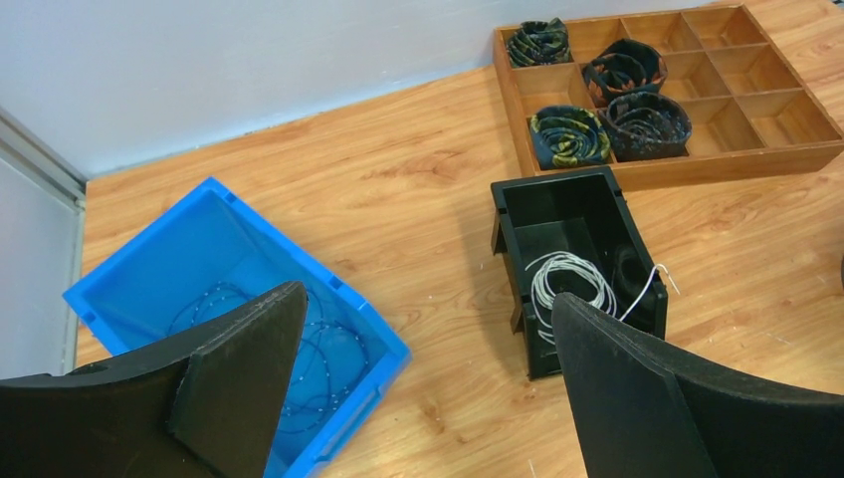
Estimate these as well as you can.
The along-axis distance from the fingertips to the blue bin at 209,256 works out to 17.9 cm.
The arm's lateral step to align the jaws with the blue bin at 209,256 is 22.3 cm to the left.
